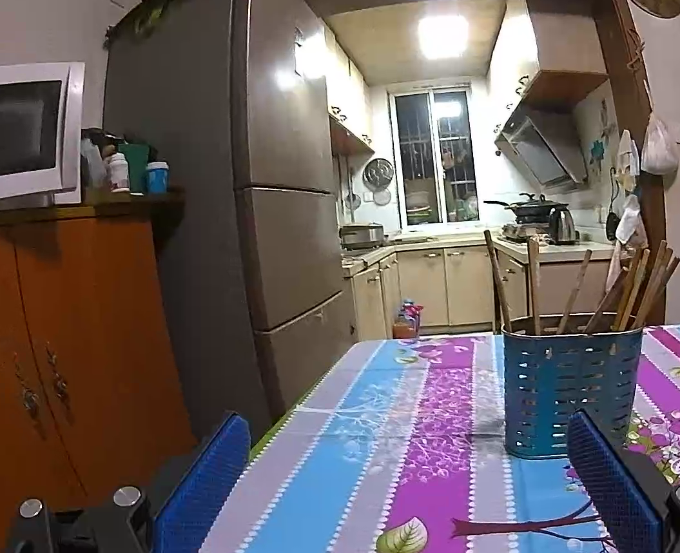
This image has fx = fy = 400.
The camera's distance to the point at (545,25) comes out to 145 cm.
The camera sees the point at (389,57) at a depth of 286 cm.
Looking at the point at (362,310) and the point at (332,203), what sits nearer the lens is the point at (332,203).
